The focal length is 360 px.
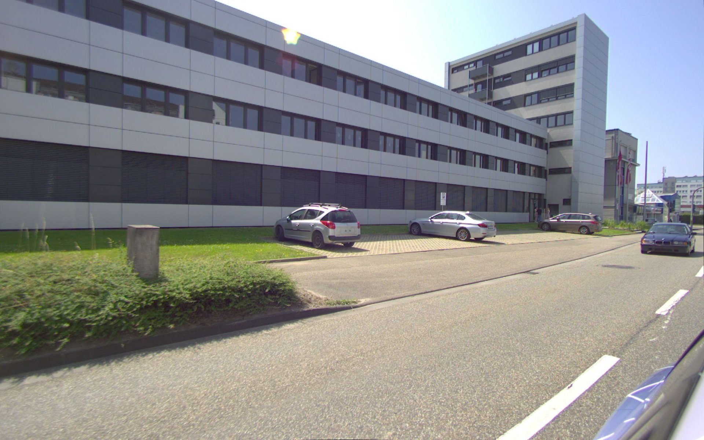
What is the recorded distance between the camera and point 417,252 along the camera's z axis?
13.2m

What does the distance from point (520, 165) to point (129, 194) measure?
37565 millimetres

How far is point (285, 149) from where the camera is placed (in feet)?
68.8

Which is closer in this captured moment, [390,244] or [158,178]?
[390,244]

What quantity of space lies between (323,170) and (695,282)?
58.0 feet

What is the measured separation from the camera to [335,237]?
12.7 metres

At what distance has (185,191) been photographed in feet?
58.7

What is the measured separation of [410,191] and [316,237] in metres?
16.3

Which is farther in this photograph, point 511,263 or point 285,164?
point 285,164

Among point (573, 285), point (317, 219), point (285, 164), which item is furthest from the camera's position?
point (285, 164)

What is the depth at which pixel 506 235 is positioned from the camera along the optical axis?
896 inches

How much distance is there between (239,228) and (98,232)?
556 cm

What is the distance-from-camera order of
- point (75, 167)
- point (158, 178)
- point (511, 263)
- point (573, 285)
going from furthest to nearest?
point (158, 178) → point (75, 167) → point (511, 263) → point (573, 285)

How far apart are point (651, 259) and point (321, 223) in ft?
39.7

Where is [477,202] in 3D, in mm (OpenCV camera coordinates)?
(12361, -1233, 34440)

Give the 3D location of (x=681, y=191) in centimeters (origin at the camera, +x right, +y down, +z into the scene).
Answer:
(7332, -507, 7998)

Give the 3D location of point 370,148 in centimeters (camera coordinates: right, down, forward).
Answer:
(160, -450, 2531)

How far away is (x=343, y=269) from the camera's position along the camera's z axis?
30.6 feet

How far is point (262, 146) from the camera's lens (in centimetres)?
2010

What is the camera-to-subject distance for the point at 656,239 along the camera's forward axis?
15.8 m

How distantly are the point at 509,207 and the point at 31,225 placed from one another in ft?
124

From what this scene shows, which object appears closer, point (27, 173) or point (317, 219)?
point (317, 219)

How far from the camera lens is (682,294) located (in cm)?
714
